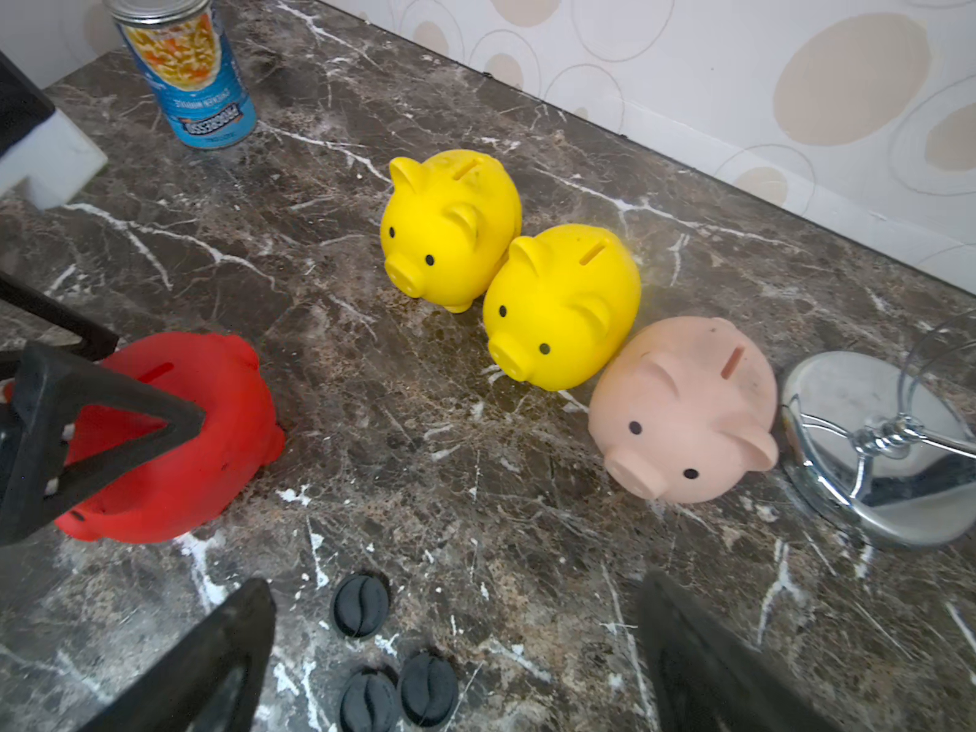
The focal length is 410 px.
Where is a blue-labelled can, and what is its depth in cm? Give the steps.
Location: (193, 70)
Opposite edges: (147, 82), (229, 47)
Size in pixels = sqrt((229 - 147)^2 + (82 - 47)^2) = 89 px
True size ≈ 7.8 cm
Distance = focal length * true size / size in pixels = 410 * 7.8 / 89 = 35.9 cm
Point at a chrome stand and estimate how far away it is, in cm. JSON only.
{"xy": [880, 446], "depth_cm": 30.6}
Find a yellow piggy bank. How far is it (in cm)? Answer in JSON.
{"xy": [450, 230], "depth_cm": 28.1}
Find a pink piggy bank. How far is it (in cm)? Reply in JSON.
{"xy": [685, 407], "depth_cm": 22.7}
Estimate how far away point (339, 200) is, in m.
0.41
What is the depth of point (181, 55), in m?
0.36
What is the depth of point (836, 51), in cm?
37.1
